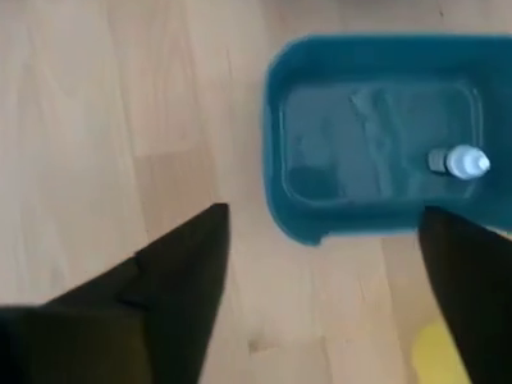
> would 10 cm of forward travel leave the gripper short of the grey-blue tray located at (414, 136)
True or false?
true
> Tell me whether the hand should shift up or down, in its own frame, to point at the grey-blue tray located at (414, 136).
down
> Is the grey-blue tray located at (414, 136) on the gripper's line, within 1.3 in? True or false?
false
